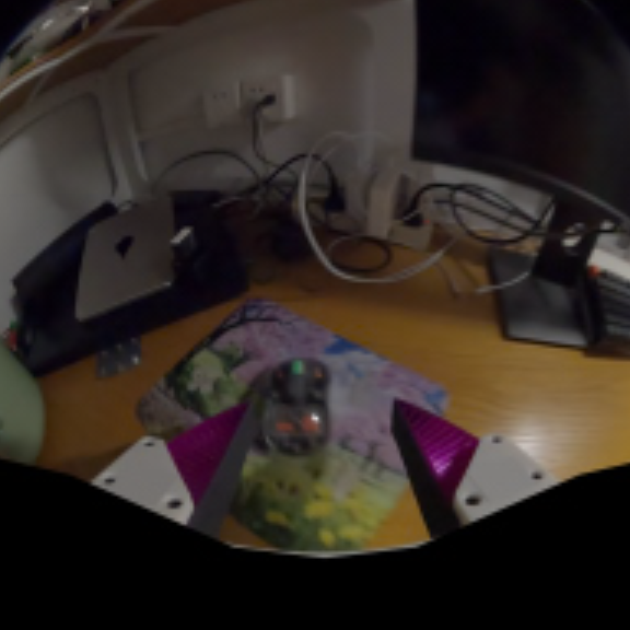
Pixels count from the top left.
Judging by eye, the surface at (x=152, y=310) is 0.316 metres from the camera.
The camera is separated from the surface at (x=270, y=457) by 0.231 metres.
Of the surface at (x=198, y=378) and the surface at (x=155, y=467), the shallower in depth is the surface at (x=155, y=467).
